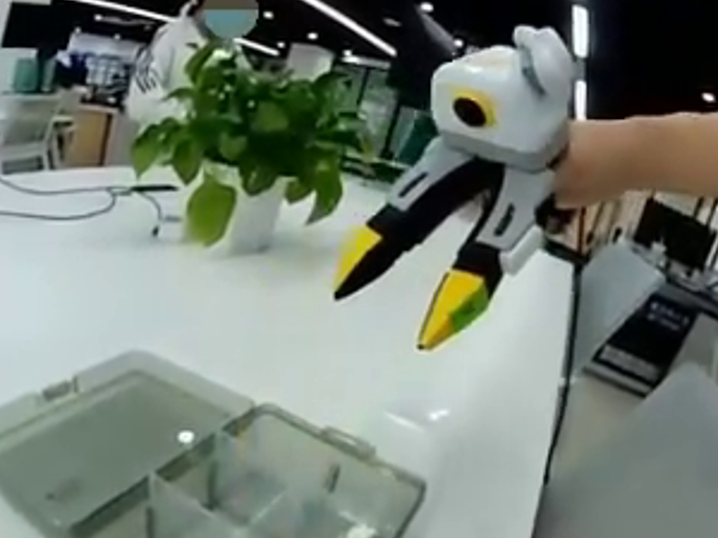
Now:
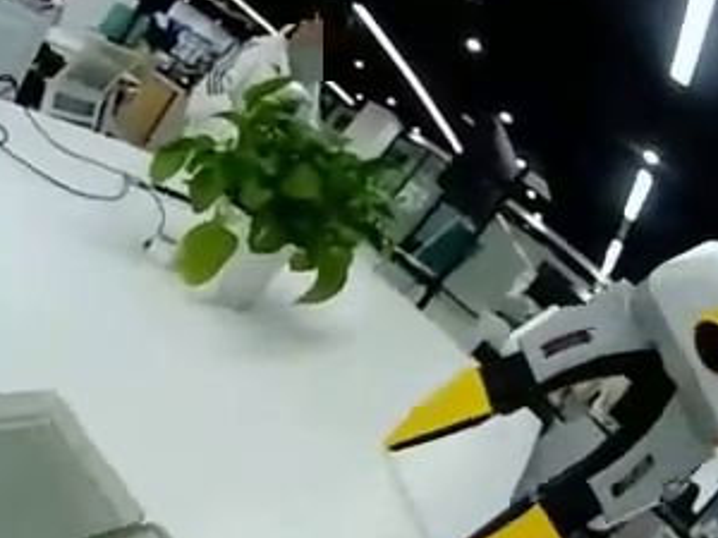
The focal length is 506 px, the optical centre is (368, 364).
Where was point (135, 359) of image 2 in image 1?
[190, 314]
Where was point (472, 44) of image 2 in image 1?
out of view
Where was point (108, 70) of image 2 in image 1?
[39, 122]
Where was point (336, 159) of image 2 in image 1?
[288, 89]
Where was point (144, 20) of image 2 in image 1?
[50, 64]
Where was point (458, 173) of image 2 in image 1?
[402, 73]
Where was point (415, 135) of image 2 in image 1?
[348, 57]
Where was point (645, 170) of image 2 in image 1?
[577, 6]
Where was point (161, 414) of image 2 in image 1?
[232, 345]
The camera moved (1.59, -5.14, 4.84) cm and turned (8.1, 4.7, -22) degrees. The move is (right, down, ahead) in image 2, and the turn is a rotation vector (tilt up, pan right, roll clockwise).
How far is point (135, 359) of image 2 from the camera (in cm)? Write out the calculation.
Same point in image 1: (190, 314)
Lens distortion: too large to triangulate
Depth by eye ≈ 43.9 cm
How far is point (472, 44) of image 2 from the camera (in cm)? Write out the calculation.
Same point in image 1: out of view, so can't triangulate
Depth by eye ≈ 404.0 cm
